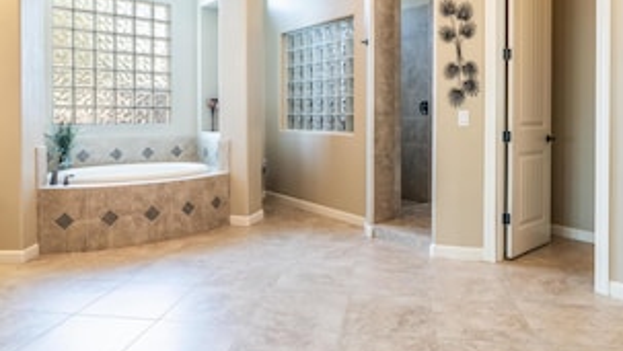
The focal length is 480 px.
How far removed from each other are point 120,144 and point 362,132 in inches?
113

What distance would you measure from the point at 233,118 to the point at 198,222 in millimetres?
1092

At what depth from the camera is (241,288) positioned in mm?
3288

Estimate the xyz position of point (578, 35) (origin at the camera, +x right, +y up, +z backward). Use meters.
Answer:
(2.39, 1.25, -4.00)

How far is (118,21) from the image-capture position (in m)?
5.64

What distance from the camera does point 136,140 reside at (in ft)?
19.2

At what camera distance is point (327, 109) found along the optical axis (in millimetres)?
5469

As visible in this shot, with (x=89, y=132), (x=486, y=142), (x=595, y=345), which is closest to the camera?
(x=595, y=345)

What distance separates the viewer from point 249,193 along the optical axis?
5024 millimetres

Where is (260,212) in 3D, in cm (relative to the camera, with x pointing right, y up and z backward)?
(-52, -36, -527)

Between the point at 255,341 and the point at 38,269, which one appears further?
the point at 38,269

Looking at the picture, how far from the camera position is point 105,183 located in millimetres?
4480

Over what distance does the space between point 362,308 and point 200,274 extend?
4.21 feet

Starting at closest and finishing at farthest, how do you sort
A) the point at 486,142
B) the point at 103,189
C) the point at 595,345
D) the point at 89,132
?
the point at 595,345 < the point at 486,142 < the point at 103,189 < the point at 89,132

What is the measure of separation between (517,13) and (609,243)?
177 centimetres

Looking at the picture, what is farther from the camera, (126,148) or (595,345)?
(126,148)

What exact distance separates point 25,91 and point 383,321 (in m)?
3.21

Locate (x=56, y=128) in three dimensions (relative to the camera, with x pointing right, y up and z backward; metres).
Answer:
(-2.72, 0.55, -5.38)

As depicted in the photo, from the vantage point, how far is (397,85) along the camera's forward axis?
4.69m

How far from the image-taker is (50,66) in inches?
209

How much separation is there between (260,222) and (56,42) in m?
2.98

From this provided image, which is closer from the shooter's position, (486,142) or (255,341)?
(255,341)

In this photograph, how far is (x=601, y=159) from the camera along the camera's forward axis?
291 centimetres
